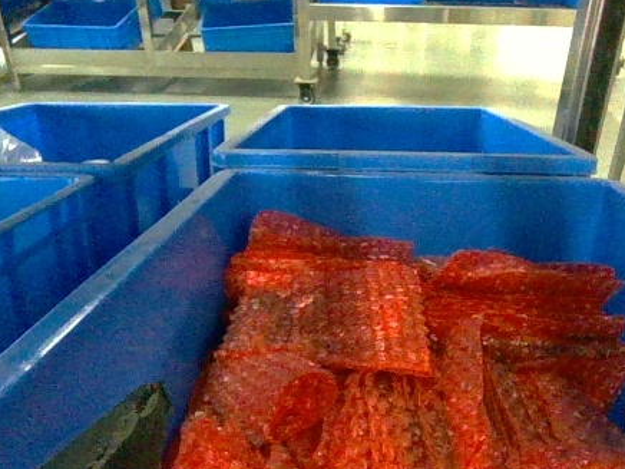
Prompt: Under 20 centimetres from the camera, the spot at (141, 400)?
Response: Yes

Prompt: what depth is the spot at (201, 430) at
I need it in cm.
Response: Approximately 26.1 centimetres

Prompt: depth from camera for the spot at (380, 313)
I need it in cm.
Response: Approximately 39.1 centimetres

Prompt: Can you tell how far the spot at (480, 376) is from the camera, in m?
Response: Approximately 0.326 metres

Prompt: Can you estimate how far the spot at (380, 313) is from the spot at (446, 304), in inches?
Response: Approximately 2.2 inches

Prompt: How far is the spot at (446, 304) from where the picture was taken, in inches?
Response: Approximately 16.2 inches

